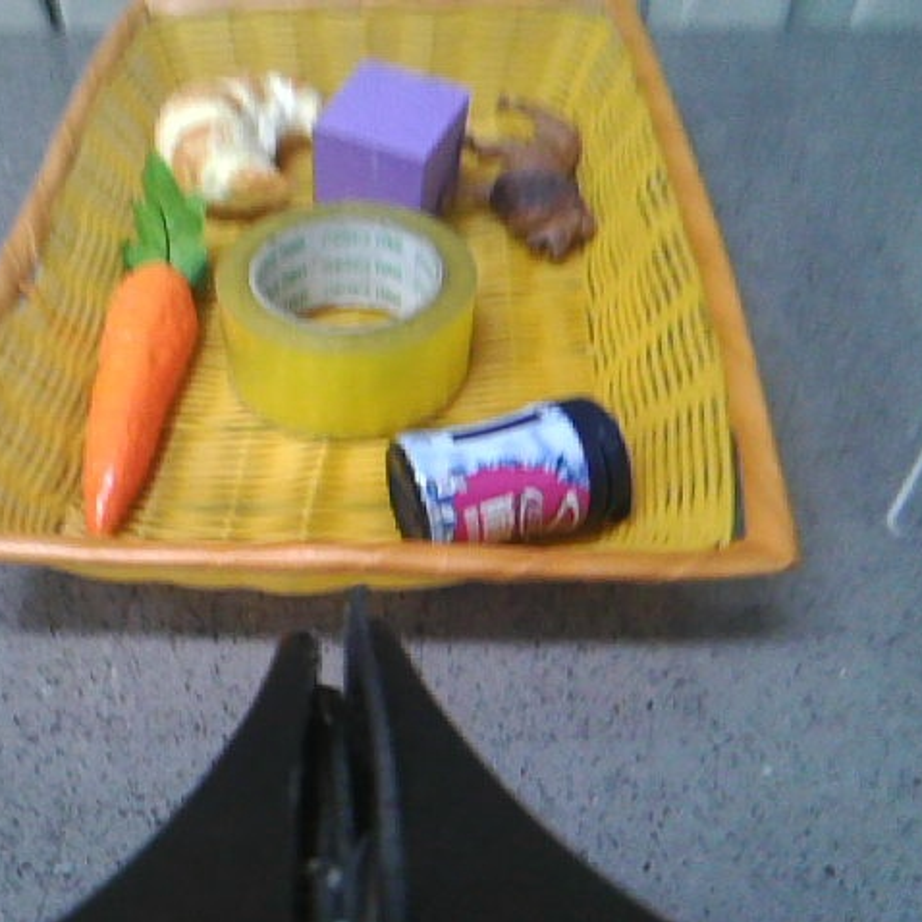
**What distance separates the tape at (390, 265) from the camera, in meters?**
Somewhere near 0.433 meters.

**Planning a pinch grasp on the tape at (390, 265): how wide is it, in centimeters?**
About 10.0 centimeters, judging by the image.

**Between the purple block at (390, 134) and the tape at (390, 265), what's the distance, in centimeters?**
Looks like 6.7 centimeters.

